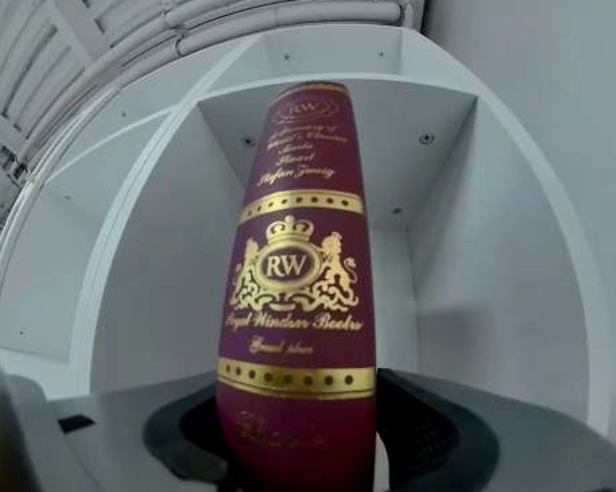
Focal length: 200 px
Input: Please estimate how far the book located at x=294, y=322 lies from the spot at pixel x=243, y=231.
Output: About 0.037m.
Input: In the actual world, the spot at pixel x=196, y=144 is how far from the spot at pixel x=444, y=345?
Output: Around 0.332m.
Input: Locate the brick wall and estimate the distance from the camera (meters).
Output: I'd need a view that shows the brick wall, and this one doesn't.
